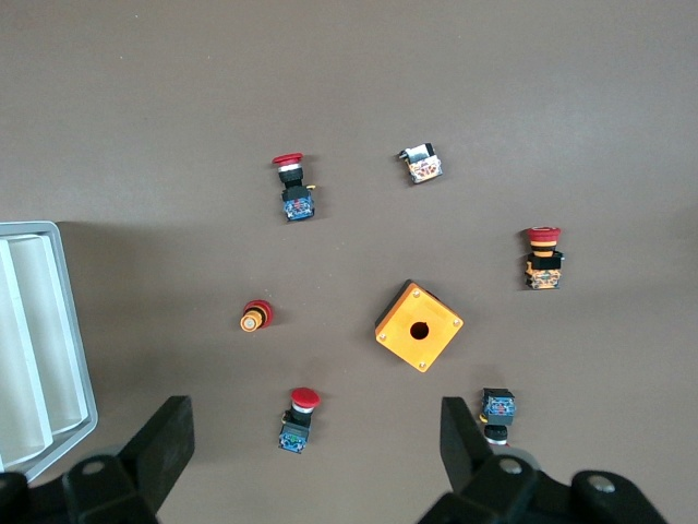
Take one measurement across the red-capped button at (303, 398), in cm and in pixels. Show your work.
Real size ≈ 3.7 cm
Opposite edges: (291, 398), (320, 398)
Size in pixels = 320 - 291 = 29 px
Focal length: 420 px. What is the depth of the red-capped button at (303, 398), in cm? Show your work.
Depth = focal length × real size / size in pixels = 420 × 3.7 / 29 = 53.6 cm
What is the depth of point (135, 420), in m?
0.581
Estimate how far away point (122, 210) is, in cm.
54.0
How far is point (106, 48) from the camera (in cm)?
51.3
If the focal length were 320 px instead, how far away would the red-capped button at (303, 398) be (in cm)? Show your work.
Depth = focal length × real size / size in pixels = 320 × 3.7 / 29 = 40.8 cm
